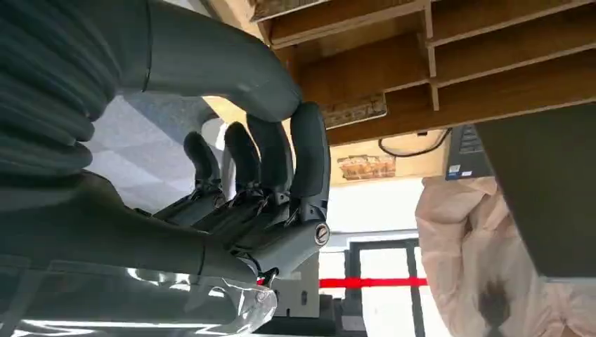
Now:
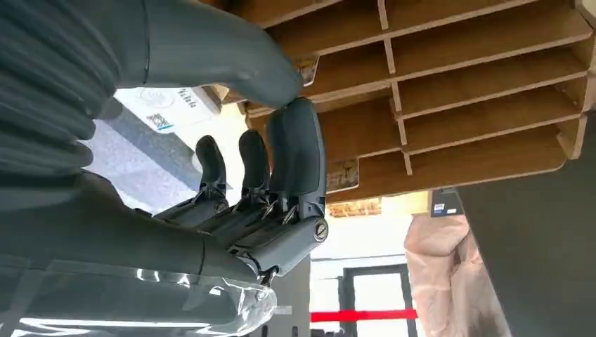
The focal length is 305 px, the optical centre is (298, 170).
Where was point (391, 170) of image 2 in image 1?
[416, 107]
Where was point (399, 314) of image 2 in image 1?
[404, 282]
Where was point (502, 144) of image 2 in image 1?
[538, 76]
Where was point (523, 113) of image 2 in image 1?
[568, 36]
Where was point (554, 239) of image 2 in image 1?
[586, 179]
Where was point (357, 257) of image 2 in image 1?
[364, 231]
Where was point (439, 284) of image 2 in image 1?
[450, 251]
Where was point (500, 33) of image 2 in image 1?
out of view
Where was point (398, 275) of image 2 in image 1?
[404, 250]
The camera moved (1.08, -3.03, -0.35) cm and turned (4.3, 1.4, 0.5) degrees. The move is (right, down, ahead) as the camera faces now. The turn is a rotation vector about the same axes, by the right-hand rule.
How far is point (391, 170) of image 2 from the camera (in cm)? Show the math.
In image 1: (416, 107)
Lens distortion: small
With the camera's turn undone = (416, 107) rotated by (-4.3, -1.4, -0.5) degrees = (406, 130)
Disparity in y = 130 - 170 = -40 px
Pixels from centre = 130 - 170 = -40 px
Depth = (focal length * move down - pixels from centre * move ahead) / disparity = (305 * (-3.03) - (-40) * (-0.35)) / (-40) = (-924.15 - 14) / (-40) = -938.15 / (-40) = 23.5 cm
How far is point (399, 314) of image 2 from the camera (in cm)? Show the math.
In image 1: (404, 282)
Lens distortion: small
With the camera's turn undone = (404, 282) rotated by (-4.3, -1.4, -0.5) degrees = (400, 307)
Disparity in y = 307 - 314 = -7 px, too small to triangulate
Estimated depth: about 110.3 cm
